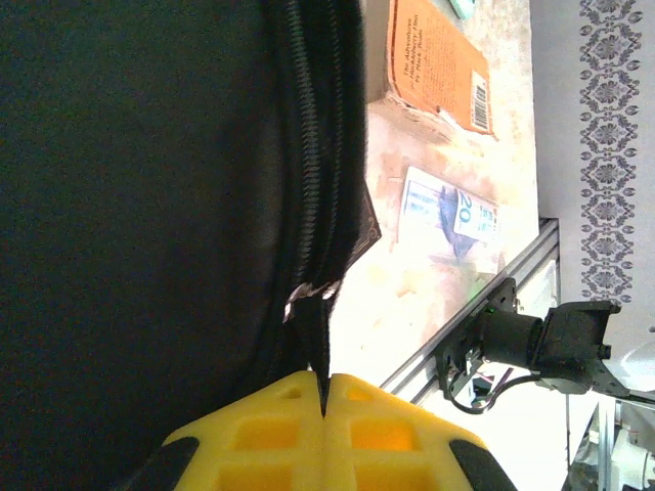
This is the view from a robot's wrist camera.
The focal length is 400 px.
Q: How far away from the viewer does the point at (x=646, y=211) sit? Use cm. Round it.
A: 59cm
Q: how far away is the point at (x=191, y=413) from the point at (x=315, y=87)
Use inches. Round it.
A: 4in
